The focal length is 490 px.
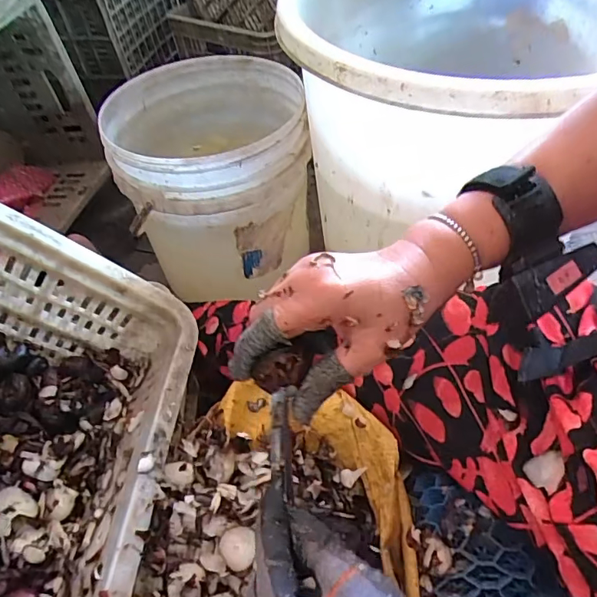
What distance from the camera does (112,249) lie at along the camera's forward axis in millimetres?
1073

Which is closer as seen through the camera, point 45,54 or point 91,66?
point 45,54

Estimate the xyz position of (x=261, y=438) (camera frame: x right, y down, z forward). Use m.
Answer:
(-0.036, 0.136, 0.476)

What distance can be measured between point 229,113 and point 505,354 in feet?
2.177

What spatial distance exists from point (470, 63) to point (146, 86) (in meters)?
0.529

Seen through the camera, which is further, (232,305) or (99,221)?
(99,221)

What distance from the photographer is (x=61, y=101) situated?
42.80 inches

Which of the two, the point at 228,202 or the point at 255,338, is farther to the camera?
the point at 228,202

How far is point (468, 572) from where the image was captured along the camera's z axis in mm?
359

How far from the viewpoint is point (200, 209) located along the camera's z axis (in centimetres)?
65.3

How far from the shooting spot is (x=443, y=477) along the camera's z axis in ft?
1.360

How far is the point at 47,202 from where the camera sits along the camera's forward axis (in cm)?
104.6

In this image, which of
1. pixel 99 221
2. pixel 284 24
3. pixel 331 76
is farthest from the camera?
pixel 99 221

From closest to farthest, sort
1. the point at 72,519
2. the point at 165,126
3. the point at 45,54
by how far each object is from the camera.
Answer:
1. the point at 72,519
2. the point at 165,126
3. the point at 45,54

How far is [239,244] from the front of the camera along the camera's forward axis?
0.719 metres

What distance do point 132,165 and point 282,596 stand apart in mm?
545

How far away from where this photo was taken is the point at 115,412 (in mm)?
489

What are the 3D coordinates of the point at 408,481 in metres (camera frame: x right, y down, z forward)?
(0.100, 0.166, 0.444)

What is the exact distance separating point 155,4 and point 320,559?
142.5cm

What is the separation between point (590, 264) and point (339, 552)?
0.784 feet

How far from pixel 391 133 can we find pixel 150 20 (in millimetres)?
1058

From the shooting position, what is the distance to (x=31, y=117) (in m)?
1.103

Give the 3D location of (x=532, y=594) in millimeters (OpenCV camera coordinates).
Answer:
(165, 209, 346)
